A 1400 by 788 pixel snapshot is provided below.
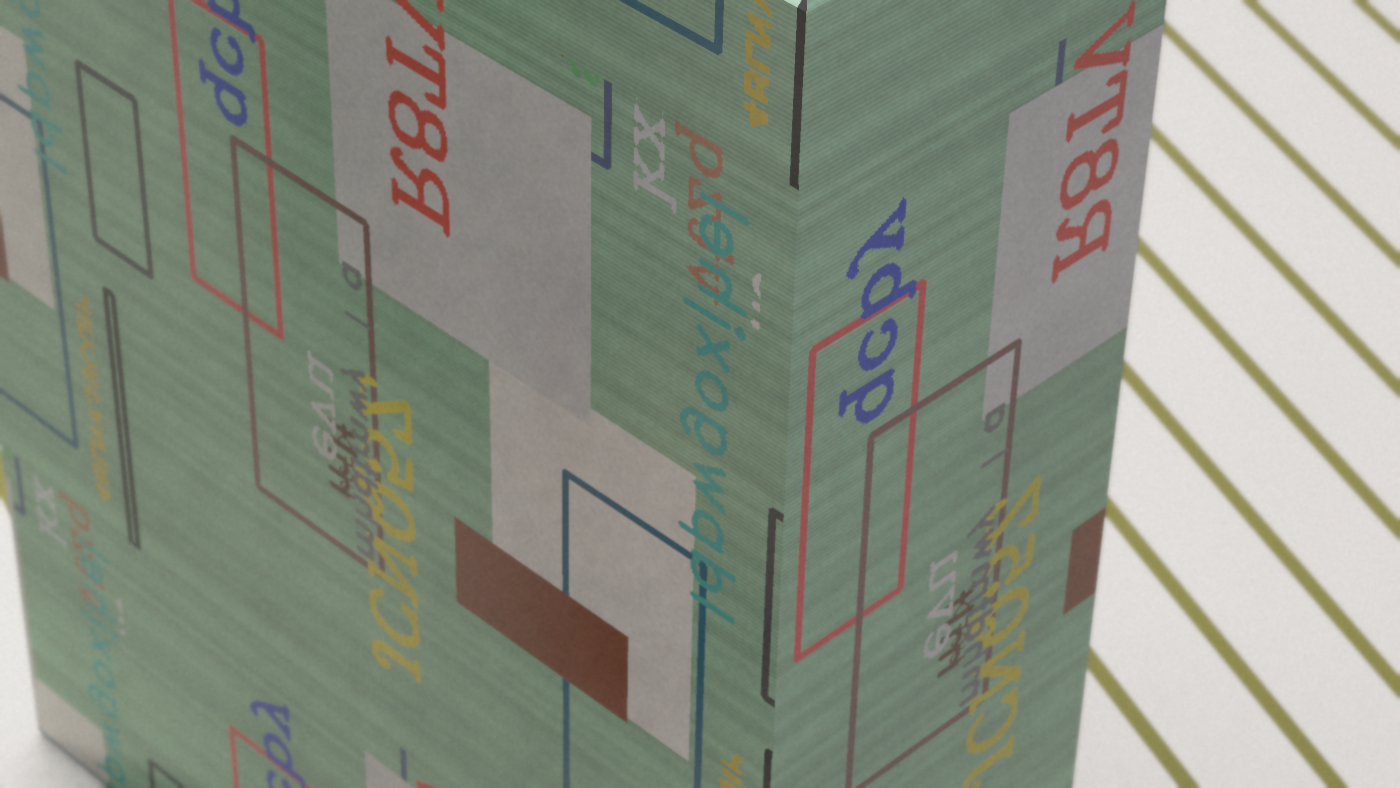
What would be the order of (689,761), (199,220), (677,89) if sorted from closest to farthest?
(677,89) → (689,761) → (199,220)

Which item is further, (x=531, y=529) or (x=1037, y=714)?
(x=1037, y=714)

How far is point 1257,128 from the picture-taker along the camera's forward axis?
689 millimetres

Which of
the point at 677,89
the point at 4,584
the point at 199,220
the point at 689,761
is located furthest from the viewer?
the point at 4,584

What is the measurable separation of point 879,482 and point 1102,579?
0.198 meters

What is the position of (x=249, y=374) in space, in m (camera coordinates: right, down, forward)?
(-0.058, -0.002, 0.451)

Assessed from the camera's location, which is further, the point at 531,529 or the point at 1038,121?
the point at 531,529

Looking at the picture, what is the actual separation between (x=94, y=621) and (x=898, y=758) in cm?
14.6

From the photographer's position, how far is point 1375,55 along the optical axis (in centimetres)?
71.1

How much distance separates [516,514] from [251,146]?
55mm

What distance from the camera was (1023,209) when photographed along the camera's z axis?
387 mm

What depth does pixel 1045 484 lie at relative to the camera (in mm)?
419

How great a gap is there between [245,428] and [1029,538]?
105mm

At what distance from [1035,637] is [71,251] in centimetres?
13.9

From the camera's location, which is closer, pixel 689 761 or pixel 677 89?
pixel 677 89

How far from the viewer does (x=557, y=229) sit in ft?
1.269

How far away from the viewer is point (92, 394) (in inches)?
19.08

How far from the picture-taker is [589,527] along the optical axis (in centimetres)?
40.8

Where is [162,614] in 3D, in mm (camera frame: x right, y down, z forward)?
(-76, 31, 499)

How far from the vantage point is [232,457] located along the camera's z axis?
46.4 cm

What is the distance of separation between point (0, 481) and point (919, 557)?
239 mm

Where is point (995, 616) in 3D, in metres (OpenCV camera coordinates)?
(0.036, 0.027, 0.425)

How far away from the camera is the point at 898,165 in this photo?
364 millimetres
